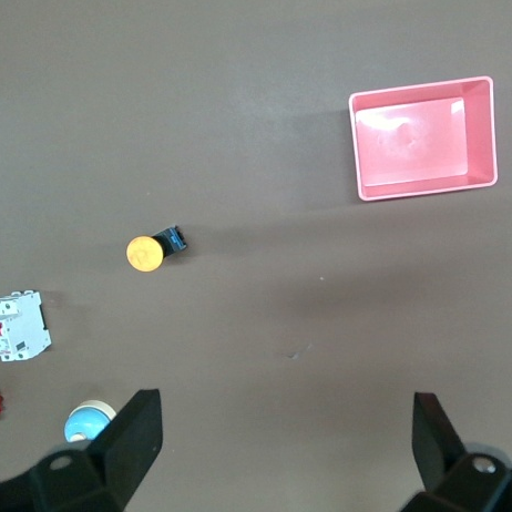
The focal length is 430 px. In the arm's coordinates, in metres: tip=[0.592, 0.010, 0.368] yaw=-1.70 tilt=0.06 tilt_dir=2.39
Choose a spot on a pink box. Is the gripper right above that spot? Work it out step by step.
Pink box: pixel (422, 89)
Spot straight below the gripper: (319, 245)
Error right in the picture: about 0.111 m
Error up in the picture: about 0.173 m
Picture right, in the arm's axes = (cos(yaw), sin(yaw)) = (cos(-1.70), sin(-1.70)) = (-0.129, -0.992)
Picture up, in the arm's axes = (-sin(yaw), cos(yaw)) = (0.992, -0.129)
Move = error right * picture right + error up * picture up = 0.111 * (-0.129, -0.992) + 0.173 * (0.992, -0.129) = (0.157, -0.132) m
New position = tip + move = (0.592, 0.010) + (0.157, -0.132) = (0.749, -0.122) m
Distance to move = sqrt(0.157^2 + (-0.132)^2) = 0.205 m
Lined up (within 0.02 m)? 0.205 >= 0.02, so no
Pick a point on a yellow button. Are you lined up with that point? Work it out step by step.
Yellow button: pixel (144, 253)
Spot straight below the gripper: (319, 245)
Error right in the picture: about -0.184 m
Error up in the picture: about 0.006 m
Picture right, in the arm's axes = (cos(yaw), sin(yaw)) = (cos(-1.70), sin(-1.70)) = (-0.129, -0.992)
Picture up, in the arm's axes = (-sin(yaw), cos(yaw)) = (0.992, -0.129)
Move = error right * picture right + error up * picture up = -0.184 * (-0.129, -0.992) + 0.006 * (0.992, -0.129) = (0.030, 0.182) m
New position = tip + move = (0.592, 0.010) + (0.030, 0.182) = (0.622, 0.192) m
Distance to move = sqrt(0.030^2 + 0.182^2) = 0.184 m
Lined up (within 0.02 m)? 0.184 >= 0.02, so no
